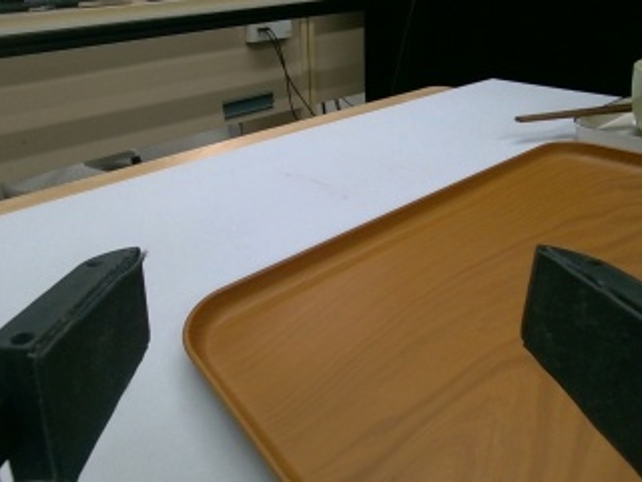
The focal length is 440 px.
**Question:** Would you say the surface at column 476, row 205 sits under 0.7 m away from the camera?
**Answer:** Yes

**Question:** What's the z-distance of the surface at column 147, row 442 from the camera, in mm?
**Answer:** Depth: 163 mm.

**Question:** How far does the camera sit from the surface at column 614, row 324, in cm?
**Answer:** It's about 7.7 cm away.

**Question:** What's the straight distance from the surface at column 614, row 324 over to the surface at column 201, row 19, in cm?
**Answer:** About 117.6 cm, straight-line.

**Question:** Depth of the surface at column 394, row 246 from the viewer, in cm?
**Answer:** It's roughly 27.8 cm from the lens.

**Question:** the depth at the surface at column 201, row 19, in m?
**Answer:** 1.050 m.

